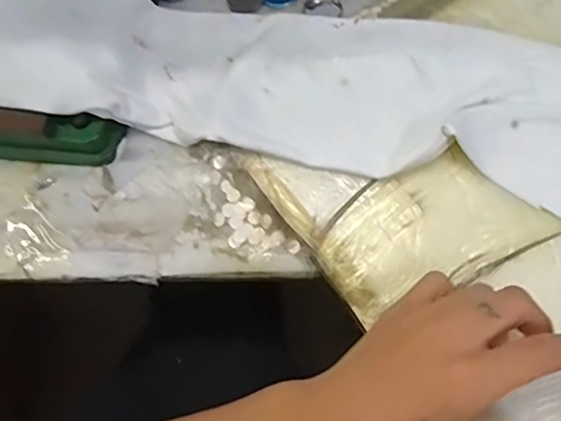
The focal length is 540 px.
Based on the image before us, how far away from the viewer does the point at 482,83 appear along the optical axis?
36.1 centimetres

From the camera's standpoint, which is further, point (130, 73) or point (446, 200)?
point (130, 73)

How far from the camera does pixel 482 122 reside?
0.35 meters

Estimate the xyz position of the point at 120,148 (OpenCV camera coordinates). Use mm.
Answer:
(-119, -46, 404)

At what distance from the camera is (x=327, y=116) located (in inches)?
14.84

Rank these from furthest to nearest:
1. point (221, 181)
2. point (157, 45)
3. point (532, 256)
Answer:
point (157, 45), point (221, 181), point (532, 256)

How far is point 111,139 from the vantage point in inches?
15.86

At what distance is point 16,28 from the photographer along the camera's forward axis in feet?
1.27

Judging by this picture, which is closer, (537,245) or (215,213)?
(537,245)

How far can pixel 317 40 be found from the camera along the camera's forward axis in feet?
1.31

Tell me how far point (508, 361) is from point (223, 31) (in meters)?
0.32

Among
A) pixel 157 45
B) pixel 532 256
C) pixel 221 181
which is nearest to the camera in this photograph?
pixel 532 256

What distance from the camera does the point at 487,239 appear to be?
34.3cm

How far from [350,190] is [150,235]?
0.14 m

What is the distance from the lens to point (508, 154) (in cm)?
35.0

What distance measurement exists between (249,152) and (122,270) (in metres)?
0.12

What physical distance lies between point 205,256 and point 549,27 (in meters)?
0.30

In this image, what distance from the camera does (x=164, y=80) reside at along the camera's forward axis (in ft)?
1.34

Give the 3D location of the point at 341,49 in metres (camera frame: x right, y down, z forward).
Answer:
(0.046, -0.121, 0.393)

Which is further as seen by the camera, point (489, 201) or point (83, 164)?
point (83, 164)

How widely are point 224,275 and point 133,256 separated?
65 mm

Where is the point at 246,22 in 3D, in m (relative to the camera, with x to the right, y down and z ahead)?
(-0.028, -0.153, 0.429)

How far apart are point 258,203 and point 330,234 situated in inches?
2.20
